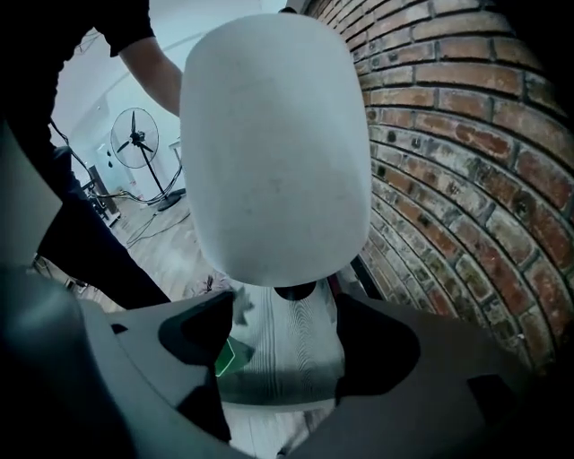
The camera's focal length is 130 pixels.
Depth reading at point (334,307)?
About 9.8 inches from the camera.
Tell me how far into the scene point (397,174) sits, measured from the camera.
About 12.4 inches.
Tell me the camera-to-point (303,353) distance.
Somewhere near 7.5 inches.
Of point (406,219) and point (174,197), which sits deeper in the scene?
Point (174,197), by depth.
